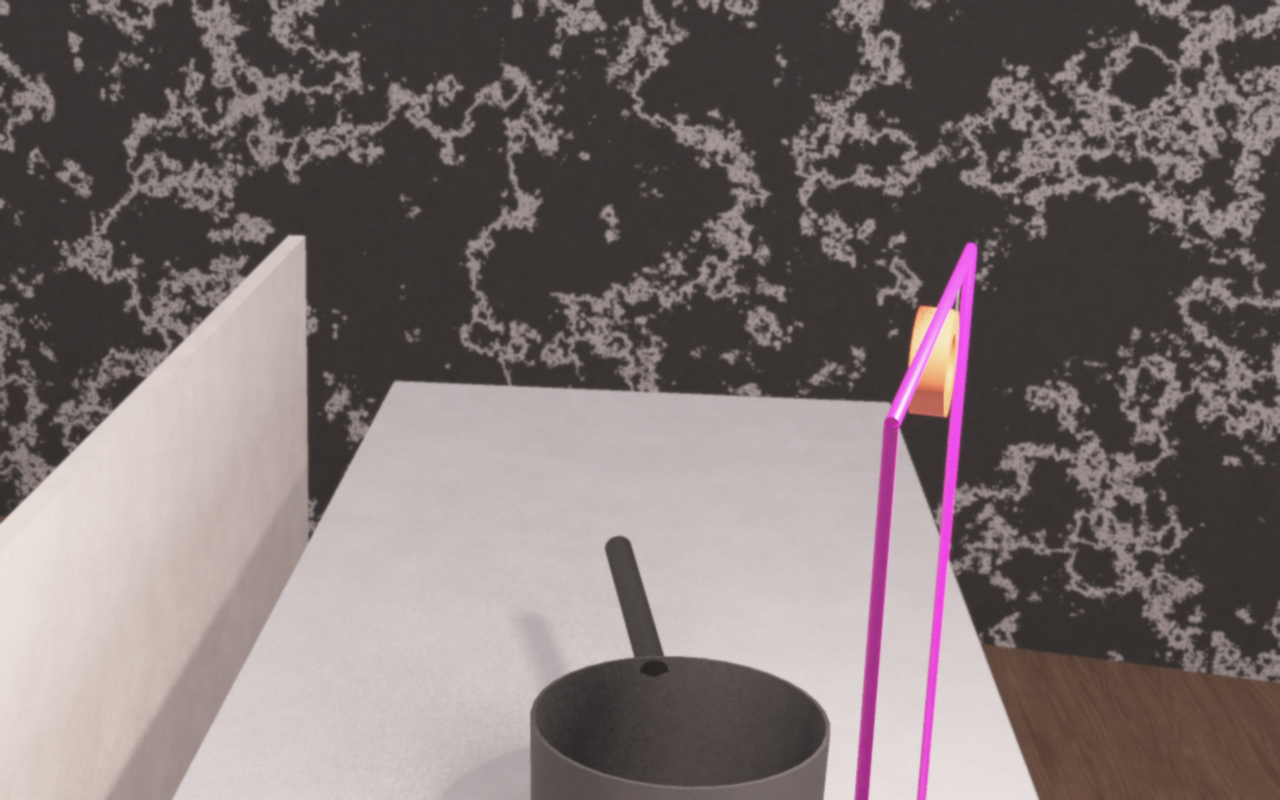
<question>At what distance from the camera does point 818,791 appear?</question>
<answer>about 1.24 m</answer>
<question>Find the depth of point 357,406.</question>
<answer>about 4.12 m</answer>
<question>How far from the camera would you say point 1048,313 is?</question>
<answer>about 3.71 m</answer>
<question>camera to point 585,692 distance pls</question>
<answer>about 1.34 m</answer>
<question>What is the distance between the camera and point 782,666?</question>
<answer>about 1.63 m</answer>
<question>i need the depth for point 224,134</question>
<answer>about 4.03 m</answer>
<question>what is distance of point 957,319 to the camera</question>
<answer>about 1.02 m</answer>
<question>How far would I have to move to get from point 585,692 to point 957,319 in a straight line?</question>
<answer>about 0.46 m</answer>
